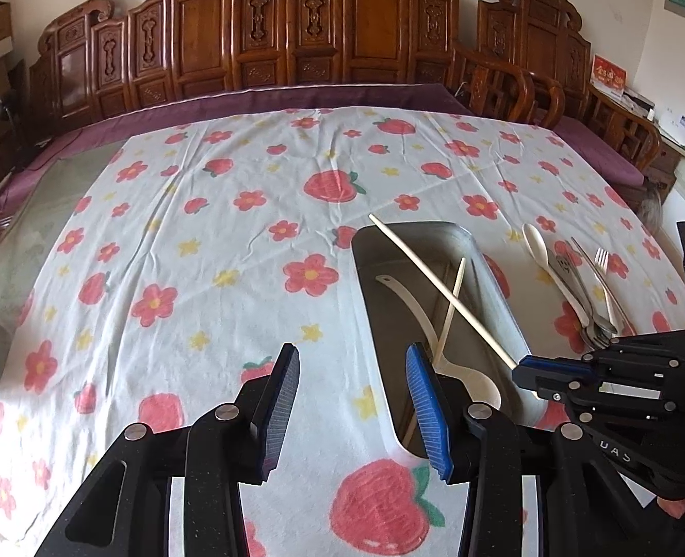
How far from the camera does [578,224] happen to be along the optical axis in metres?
0.40

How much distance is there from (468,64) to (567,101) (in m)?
0.69

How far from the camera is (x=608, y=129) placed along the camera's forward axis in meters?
0.98

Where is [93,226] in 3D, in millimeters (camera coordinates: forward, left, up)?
(372, 383, 77)

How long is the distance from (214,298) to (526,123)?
36.32 inches

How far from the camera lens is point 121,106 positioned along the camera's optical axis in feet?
3.28

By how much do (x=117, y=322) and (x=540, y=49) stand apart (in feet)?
5.78

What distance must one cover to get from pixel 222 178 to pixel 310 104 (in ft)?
2.08

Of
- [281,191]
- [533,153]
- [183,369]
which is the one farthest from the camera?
[533,153]

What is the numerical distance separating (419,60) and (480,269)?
118.5 centimetres

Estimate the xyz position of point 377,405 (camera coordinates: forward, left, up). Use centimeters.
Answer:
(20.0, -2.3, -8.5)

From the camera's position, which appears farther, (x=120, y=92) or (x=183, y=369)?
(x=120, y=92)

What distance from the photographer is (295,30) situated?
943mm

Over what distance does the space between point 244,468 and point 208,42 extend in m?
1.40

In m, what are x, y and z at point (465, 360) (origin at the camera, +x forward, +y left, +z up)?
(0.266, -0.111, -0.074)

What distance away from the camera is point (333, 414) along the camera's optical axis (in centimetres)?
23.5

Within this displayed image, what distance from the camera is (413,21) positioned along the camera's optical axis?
0.94 metres

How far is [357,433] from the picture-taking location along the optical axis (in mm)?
225

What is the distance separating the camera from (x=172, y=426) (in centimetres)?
21.8

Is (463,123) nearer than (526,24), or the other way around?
(463,123)

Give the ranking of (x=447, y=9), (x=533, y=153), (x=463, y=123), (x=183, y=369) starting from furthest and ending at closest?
(x=447, y=9)
(x=463, y=123)
(x=533, y=153)
(x=183, y=369)

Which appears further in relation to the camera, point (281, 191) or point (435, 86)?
point (435, 86)

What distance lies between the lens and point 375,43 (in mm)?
1000
